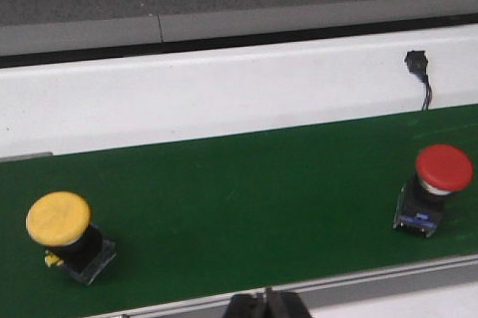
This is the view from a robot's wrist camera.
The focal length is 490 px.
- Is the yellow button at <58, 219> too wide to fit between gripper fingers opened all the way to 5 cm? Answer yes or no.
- No
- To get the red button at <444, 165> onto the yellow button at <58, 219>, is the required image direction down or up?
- Down
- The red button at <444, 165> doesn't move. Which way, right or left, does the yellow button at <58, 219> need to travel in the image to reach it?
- Right
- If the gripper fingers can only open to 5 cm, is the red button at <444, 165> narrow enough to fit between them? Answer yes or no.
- Yes
